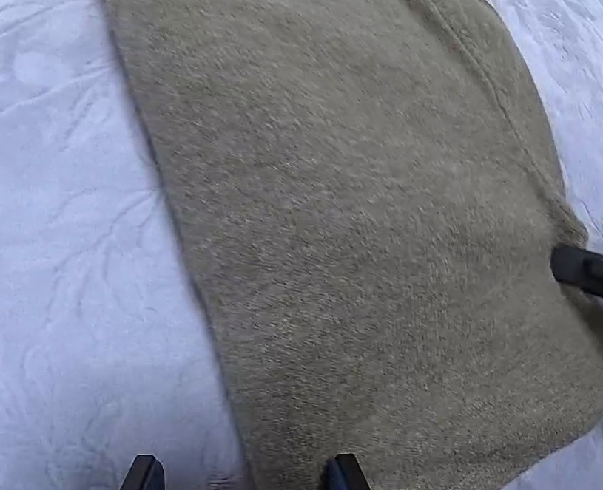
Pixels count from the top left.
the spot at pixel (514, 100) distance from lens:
24 centimetres
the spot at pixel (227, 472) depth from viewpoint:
12 centimetres
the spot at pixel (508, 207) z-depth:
20 centimetres
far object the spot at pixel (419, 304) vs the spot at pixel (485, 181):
The spot at pixel (485, 181)
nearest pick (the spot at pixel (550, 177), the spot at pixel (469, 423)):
The spot at pixel (469, 423)
